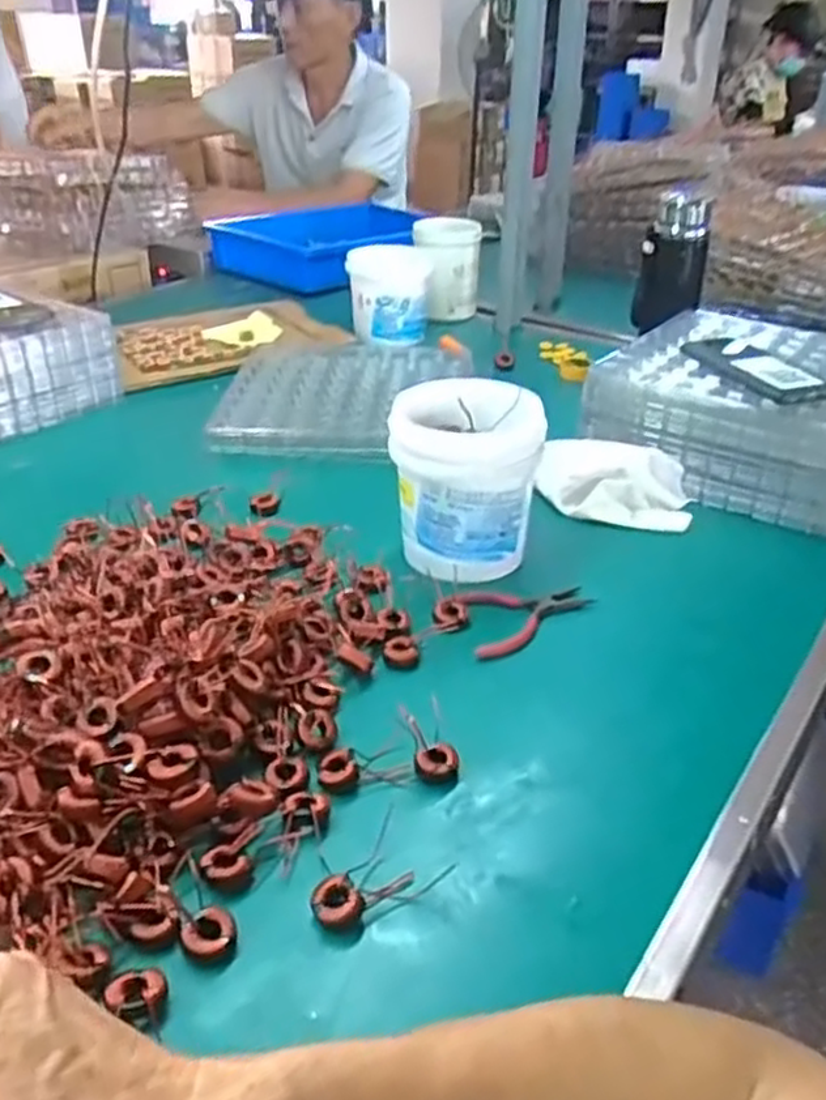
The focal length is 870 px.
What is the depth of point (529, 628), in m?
0.682
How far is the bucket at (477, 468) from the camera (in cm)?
73.5
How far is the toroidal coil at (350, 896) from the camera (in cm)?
47.8
